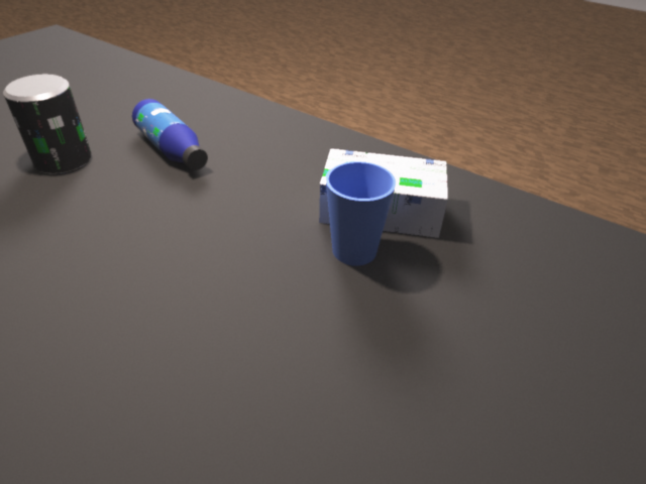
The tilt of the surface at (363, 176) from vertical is 7 deg.
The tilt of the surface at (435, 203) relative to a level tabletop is 89 deg.
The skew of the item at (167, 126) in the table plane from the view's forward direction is 40 deg.
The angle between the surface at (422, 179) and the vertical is 90 deg.
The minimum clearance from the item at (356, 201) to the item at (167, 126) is 0.214 m.
